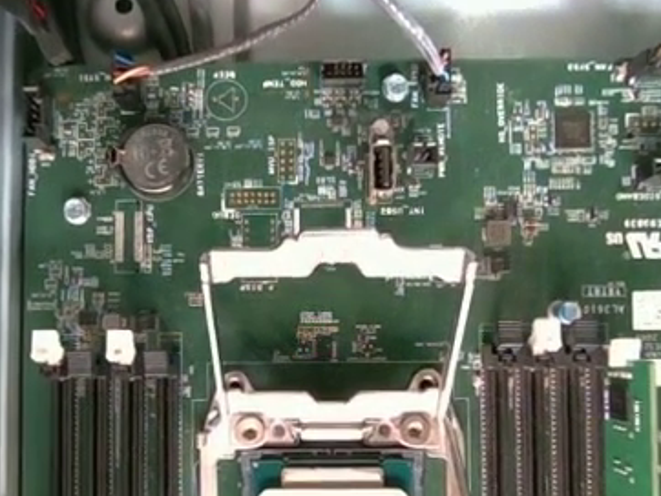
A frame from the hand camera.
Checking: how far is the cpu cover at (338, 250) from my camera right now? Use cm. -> 16.0 cm.
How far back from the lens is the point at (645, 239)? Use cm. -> The camera is 21.7 cm from the point at (645, 239).
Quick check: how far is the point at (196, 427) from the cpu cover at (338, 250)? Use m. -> About 0.078 m, straight-line.
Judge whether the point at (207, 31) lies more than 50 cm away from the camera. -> nope
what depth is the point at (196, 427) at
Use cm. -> Close to 20.4 cm.
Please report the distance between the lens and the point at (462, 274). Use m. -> Around 0.165 m.
